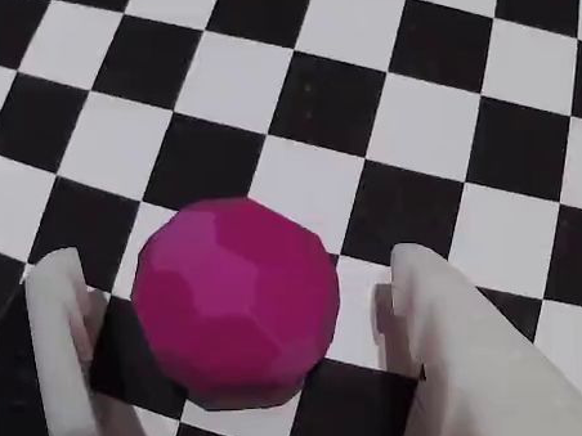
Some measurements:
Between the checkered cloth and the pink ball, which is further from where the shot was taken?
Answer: the checkered cloth
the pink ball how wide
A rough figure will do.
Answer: roughly 32 millimetres
